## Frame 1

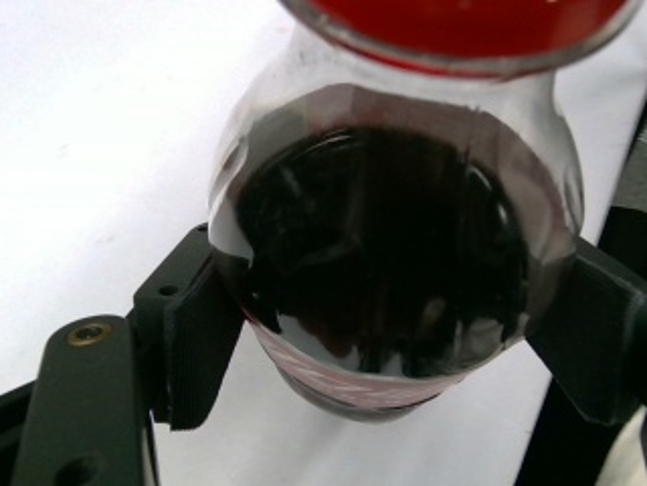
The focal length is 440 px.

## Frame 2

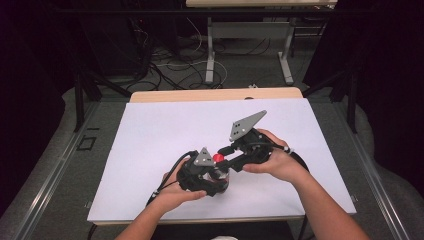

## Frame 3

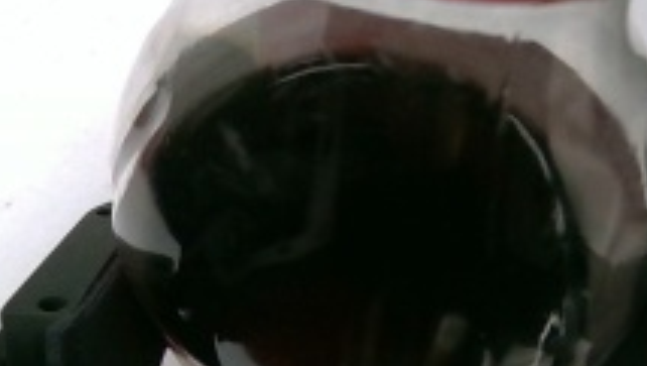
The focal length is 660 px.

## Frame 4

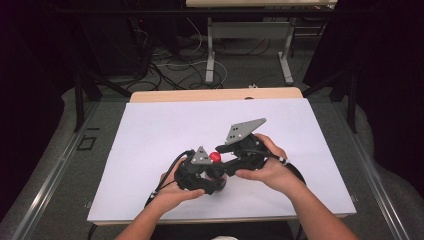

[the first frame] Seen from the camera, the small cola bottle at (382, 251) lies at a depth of 6.7 centimetres.
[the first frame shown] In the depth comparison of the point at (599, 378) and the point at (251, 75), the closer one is the point at (599, 378).
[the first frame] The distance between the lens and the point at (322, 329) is 7.4 centimetres.
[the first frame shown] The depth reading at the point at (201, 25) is 29.3 centimetres.
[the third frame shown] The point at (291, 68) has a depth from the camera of 6.9 centimetres.
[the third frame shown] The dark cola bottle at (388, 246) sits 6.7 centimetres from the camera.
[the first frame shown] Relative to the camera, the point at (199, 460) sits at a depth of 18.4 centimetres.
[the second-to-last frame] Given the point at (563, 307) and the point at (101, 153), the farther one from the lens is the point at (101, 153).
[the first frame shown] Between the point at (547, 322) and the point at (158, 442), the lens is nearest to the point at (547, 322).
